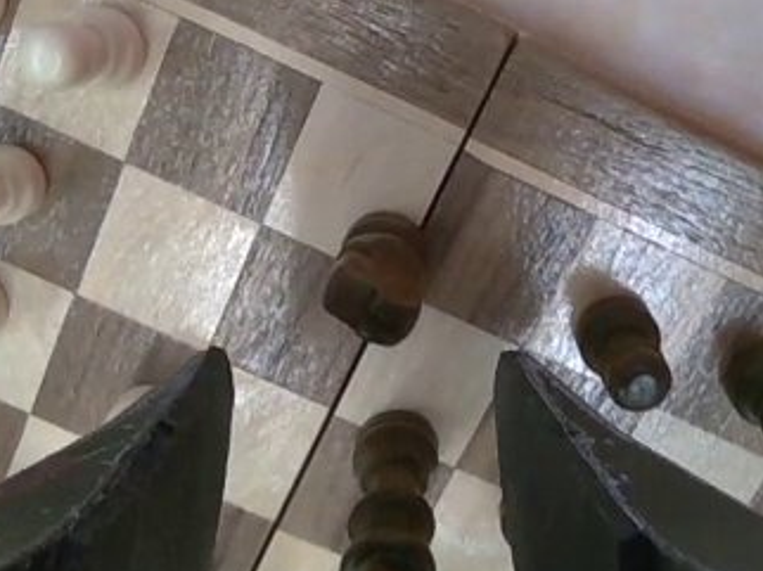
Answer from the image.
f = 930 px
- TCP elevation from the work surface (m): 0.066
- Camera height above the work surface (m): 0.202
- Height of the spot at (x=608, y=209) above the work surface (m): 0.026
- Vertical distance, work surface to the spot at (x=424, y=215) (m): 0.026
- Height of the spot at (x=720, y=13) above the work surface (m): 0.000
